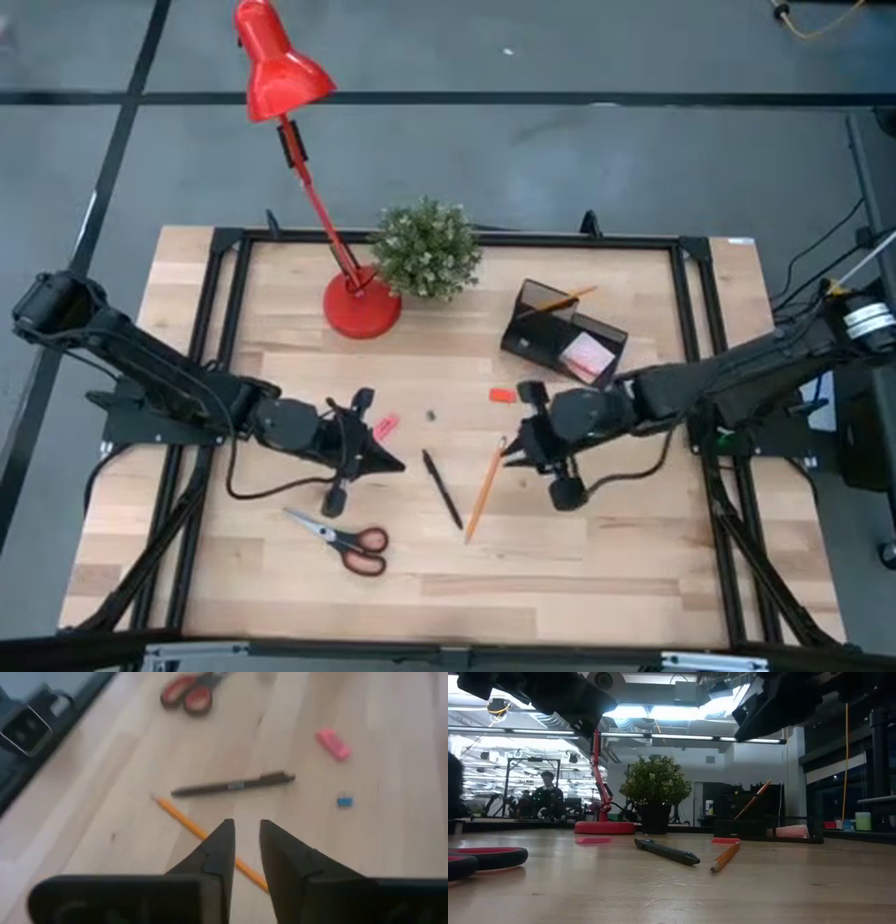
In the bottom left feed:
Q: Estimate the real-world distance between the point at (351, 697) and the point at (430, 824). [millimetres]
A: approx 205 mm
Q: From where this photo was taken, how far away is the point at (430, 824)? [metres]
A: Estimated at 0.256 m.
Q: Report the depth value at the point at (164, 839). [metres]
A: I'd estimate 0.235 m.
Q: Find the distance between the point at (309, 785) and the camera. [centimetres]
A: Approximately 27.1 cm.
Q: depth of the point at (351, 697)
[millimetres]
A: Depth: 341 mm.
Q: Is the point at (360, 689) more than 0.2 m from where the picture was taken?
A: Yes.
